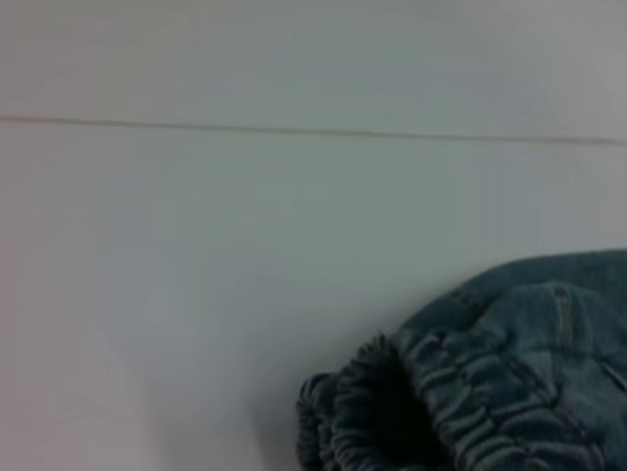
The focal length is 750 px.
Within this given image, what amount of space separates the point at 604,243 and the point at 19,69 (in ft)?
1.013

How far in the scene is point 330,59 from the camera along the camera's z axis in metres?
0.469

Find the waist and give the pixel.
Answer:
(391, 449)

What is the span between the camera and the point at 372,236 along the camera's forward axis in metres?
0.349

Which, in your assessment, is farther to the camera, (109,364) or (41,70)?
(41,70)

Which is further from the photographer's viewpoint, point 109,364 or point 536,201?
point 536,201

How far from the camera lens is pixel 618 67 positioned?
1.950ft

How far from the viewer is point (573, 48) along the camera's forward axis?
1.963 ft

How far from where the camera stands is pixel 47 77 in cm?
37.0

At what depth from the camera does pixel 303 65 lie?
45.4 cm

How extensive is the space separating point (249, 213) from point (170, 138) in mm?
61

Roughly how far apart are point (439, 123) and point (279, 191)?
137 millimetres

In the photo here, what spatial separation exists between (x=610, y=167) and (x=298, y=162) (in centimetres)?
20.5

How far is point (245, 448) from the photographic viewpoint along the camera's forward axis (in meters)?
0.247

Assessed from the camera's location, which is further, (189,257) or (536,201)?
(536,201)

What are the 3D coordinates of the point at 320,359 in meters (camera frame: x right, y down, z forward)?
(0.003, 0.047, 0.283)

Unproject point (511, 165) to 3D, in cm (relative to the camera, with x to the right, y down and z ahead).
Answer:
(11.2, -4.0, 43.3)

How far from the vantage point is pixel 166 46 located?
426mm
